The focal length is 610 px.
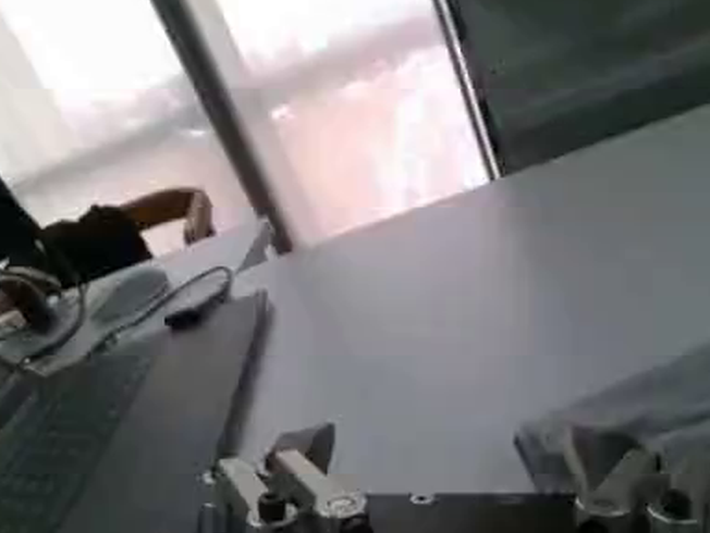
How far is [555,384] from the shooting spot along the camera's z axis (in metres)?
0.330

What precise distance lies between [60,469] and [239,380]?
0.456ft

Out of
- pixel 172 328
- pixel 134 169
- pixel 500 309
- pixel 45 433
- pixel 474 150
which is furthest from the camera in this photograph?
pixel 134 169

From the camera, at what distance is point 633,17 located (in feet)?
4.587

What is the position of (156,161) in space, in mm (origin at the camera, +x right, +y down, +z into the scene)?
(-600, -317, 1946)

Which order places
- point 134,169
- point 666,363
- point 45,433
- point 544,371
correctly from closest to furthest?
point 666,363 → point 544,371 → point 45,433 → point 134,169

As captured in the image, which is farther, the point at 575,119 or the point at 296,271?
the point at 575,119

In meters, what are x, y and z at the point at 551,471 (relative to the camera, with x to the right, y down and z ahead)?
(0.092, 0.096, 0.275)

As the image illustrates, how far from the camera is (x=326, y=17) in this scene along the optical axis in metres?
1.682

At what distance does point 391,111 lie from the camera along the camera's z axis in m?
1.757

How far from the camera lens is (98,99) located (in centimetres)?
188.5

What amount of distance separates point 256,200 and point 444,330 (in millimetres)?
1555

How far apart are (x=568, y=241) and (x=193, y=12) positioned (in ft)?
5.108

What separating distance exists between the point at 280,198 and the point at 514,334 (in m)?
1.593

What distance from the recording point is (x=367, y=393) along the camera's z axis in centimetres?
40.5

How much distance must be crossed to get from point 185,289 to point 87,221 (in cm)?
112.5

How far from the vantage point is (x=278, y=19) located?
170.7 centimetres

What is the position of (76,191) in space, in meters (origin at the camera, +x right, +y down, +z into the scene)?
(-0.864, -0.233, 2.016)

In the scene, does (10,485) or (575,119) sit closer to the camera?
(10,485)

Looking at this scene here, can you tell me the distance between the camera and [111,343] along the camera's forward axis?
68.0 cm

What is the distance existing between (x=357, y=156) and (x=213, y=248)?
3.323ft

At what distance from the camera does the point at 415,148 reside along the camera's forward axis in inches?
70.60

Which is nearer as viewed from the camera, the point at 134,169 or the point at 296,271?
the point at 296,271
